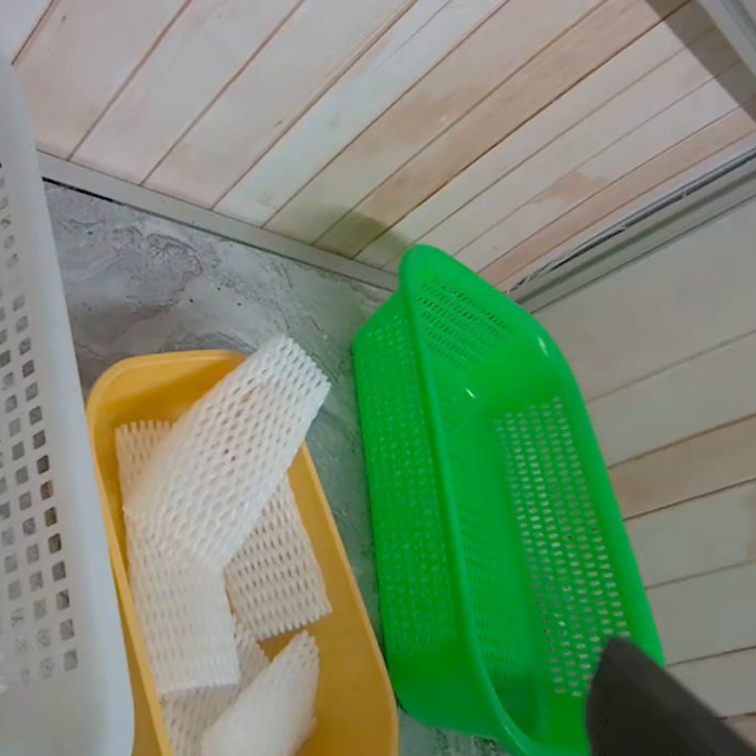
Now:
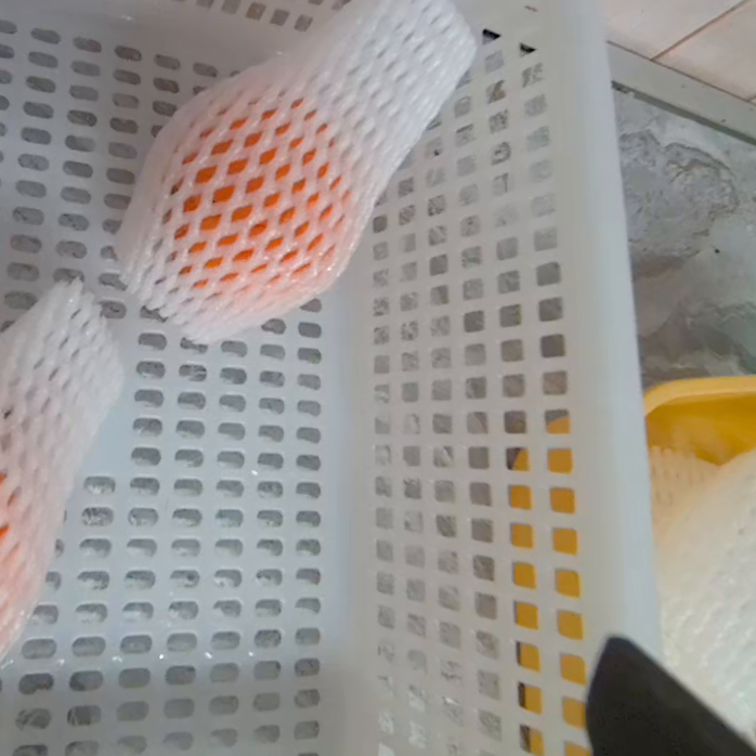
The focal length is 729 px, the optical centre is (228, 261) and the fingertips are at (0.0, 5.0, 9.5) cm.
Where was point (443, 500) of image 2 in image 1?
out of view
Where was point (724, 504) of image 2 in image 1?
[180, 437]
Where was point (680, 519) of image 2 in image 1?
[157, 454]
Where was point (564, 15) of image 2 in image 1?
[9, 134]
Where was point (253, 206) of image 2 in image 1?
out of view
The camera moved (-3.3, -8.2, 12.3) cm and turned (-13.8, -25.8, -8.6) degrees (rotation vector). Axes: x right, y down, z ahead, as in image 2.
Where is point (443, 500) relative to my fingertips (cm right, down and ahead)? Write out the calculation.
Match in image 1: out of view, so can't triangulate
Estimated depth: about 24.0 cm
Right of the camera: about 7.1 cm
Down from the camera: about 7.4 cm
Offset = (right, down, depth) - fingertips = (7.1, 7.4, 24.0) - (0.0, 5.0, 9.5) = (7.1, 2.4, 14.5) cm
Between the fingers? no
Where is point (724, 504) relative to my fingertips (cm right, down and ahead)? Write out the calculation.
Match in image 1: (180, 437)
Lens distortion: small
With the camera's turn undone = (180, 437) rotated by (13.8, 25.8, 8.6) degrees = (505, 278)
Parallax in y = 278 - 504 = -226 px
Pixels from centre = 278 - 261 = 17 px
Depth = (focal length * move down - pixels from centre * move ahead) / parallax = (729 * (-8.2) - 17 * 12.3) / (-226) = (-5977.8 - 209.1) / (-226) = -6186.9 / (-226) = 27.4 cm
Right of the camera: about 18.7 cm
Down from the camera: about 8.5 cm
Offset = (right, down, depth) - fingertips = (18.7, 8.5, 27.4) - (0.0, 5.0, 9.5) = (18.7, 3.5, 17.9) cm
Between the fingers? no
